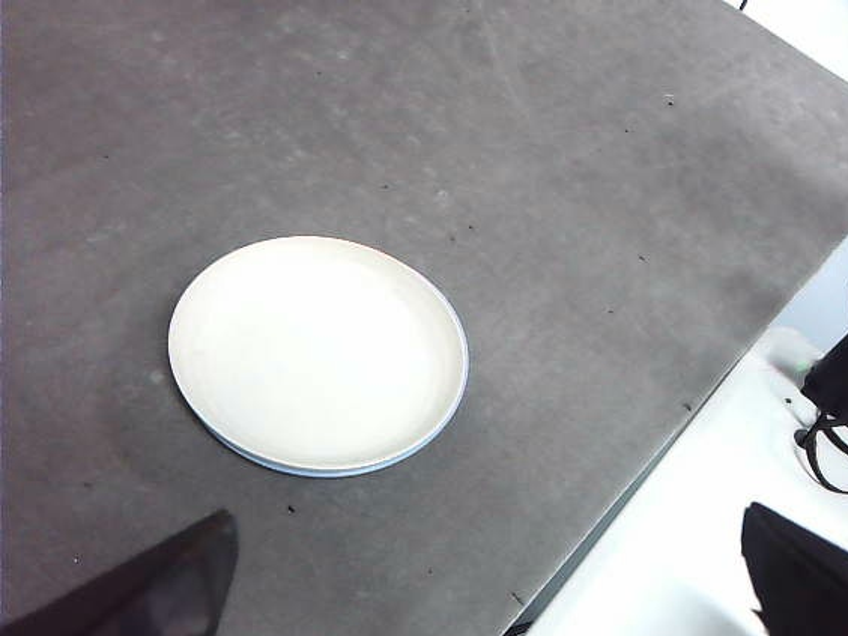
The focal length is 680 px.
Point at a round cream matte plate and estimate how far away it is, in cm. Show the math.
Location: (319, 354)
Endpoints: (170, 356), (466, 356)
Apparent size = 466 − 170 = 296 px
Real size ≈ 20.9 cm
Depth = focal length × real size / apparent size = 680 × 20.9 / 296 = 48.0 cm
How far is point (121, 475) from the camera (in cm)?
43.5
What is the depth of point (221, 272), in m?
0.518
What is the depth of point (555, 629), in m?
0.447
